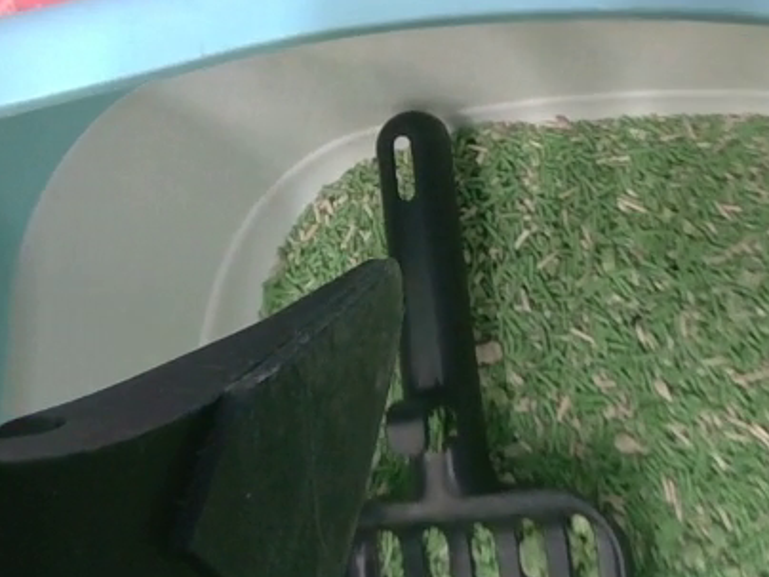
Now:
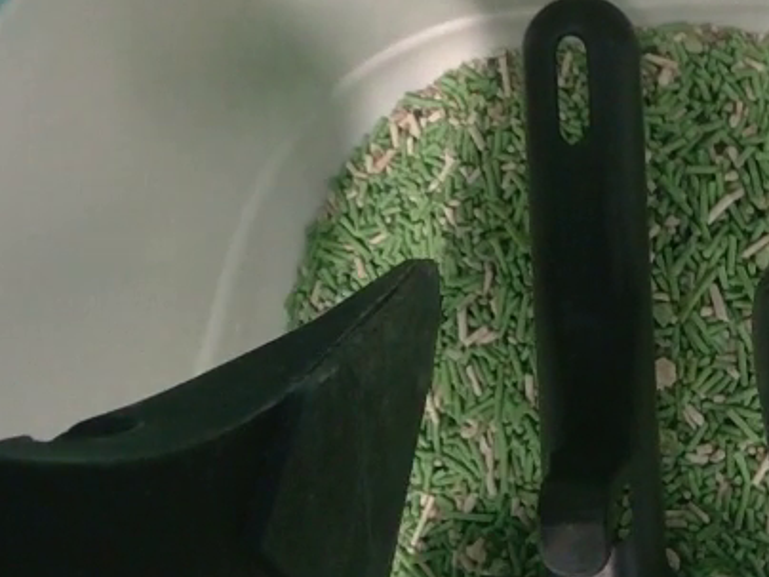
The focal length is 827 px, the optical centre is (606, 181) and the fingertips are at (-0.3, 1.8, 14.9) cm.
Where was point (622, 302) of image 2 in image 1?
[445, 298]
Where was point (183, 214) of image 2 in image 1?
[179, 270]
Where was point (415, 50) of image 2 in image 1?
[324, 157]
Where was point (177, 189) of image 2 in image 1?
[174, 253]
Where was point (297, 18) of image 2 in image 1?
[243, 143]
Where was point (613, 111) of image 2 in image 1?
[435, 179]
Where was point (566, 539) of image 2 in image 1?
[403, 438]
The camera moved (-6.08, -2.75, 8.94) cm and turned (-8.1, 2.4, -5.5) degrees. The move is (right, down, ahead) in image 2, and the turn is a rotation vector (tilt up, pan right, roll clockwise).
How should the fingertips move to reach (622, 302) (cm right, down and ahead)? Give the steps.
In image 1: (445, 298)
Lens distortion: small
With the camera's turn undone = (445, 298) rotated by (8.1, -2.4, 5.5) degrees = (405, 163)
Disparity in x = 405 - 622 = -217 px
Pixels from centre = 405 - 606 = -201 px
Depth = (focal length · move right - pixels from centre · move ahead) / disparity = (827 · (-6.08) - (-201) · 8.94) / (-217) = (-5028.16 - (-1796.94)) / (-217) = -3231.22 / (-217) = 14.9 cm
Right of the camera = (x - centre x) · depth / focal length = (622 - 606) · 14.9 / 827 = 0.3 cm
Down from the camera = (y - centre y) · depth / focal length = (302 - 181) · 14.9 / 827 = 2.2 cm
Offset = (right, down, depth) - fingertips = (0.3, 2.2, 14.9) - (-0.3, 1.8, 14.9) = (0.6, 0.4, 0.0) cm
Would the fingertips close on that exact spot? yes
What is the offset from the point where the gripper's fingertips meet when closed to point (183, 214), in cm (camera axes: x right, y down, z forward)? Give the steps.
In image 1: (179, 270)
Lens distortion: small
With the camera's turn undone = (179, 270) rotated by (8.1, -2.4, 5.5) degrees = (134, 110)
Disparity in y = 110 - 214 = -104 px
Pixels from centre = 110 - 181 = -71 px
Depth = (focal length · move down - pixels from centre · move ahead) / disparity = (827 · (-2.75) - (-71) · 8.94) / (-104) = (-2274.25 - (-634.74)) / (-104) = -1639.51 / (-104) = 15.8 cm
Right of the camera = (x - centre x) · depth / focal length = (183 - 606) · 15.8 / 827 = -8.1 cm
Down from the camera = (y - centre y) · depth / focal length = (214 - 181) · 15.8 / 827 = 0.6 cm
Offset = (right, down, depth) - fingertips = (-8.1, 0.6, 15.8) - (-0.3, 1.8, 14.9) = (-7.8, -1.2, 0.9) cm
Would the fingertips close on that exact spot? no
